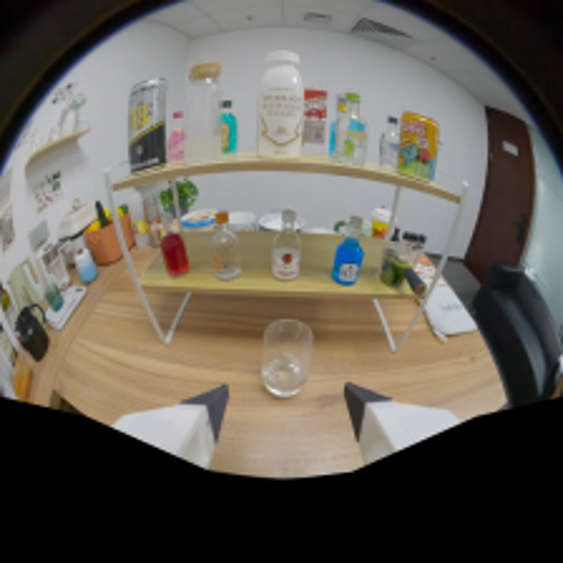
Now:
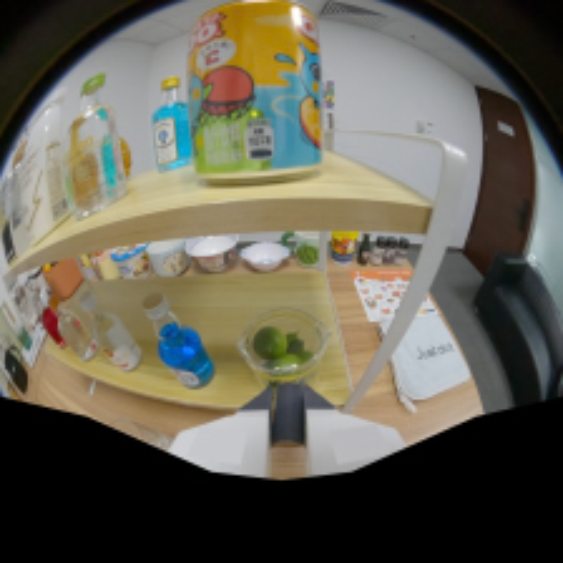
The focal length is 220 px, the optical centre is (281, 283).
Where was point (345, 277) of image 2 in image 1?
hidden
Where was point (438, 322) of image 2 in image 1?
[450, 293]
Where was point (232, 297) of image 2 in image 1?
hidden
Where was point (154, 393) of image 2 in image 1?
[320, 289]
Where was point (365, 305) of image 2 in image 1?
hidden
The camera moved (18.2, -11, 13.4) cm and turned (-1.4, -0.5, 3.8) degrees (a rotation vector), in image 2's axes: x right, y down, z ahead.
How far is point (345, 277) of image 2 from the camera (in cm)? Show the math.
Same point in image 1: hidden, so can't triangulate
Estimated depth ≈ 55.9 cm
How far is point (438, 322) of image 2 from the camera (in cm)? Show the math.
Same point in image 1: (450, 293)
Lens distortion: too large to triangulate
Estimated depth ≈ 39.8 cm
